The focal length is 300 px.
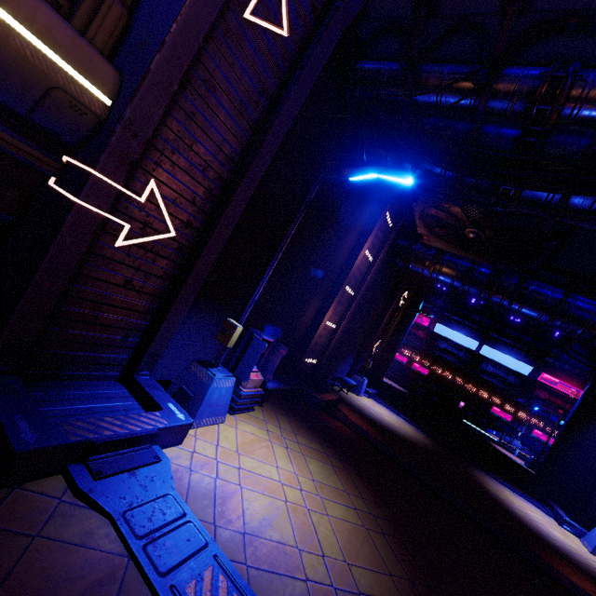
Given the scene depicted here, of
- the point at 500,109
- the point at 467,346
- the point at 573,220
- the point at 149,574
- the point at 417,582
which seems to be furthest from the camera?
the point at 467,346

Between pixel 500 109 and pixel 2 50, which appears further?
pixel 500 109

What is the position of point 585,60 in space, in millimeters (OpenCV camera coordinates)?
(4956, -4088, 5141)

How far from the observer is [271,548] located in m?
4.08

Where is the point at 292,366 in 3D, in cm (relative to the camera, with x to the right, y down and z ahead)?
(-20, 262, 1141)

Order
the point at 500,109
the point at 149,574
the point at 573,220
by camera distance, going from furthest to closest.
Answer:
the point at 573,220
the point at 500,109
the point at 149,574

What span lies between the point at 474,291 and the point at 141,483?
570 inches

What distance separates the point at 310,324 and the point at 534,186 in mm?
7828

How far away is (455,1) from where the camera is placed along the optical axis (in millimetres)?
5238

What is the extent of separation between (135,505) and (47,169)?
4.43 m

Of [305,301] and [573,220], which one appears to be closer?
[573,220]

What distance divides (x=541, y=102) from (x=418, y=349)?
4722 centimetres

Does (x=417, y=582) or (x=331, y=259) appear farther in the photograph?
(x=331, y=259)

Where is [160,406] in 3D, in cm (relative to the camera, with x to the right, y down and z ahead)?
(-235, 185, 509)

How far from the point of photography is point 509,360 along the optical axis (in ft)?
100

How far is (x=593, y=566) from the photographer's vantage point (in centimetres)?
1051

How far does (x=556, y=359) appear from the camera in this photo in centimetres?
2858

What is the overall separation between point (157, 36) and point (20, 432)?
5017 millimetres

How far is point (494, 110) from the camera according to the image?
575 centimetres

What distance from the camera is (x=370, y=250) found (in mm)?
12609

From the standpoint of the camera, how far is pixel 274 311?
9.16 metres

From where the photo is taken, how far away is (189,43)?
3957mm

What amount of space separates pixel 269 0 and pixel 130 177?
143 inches
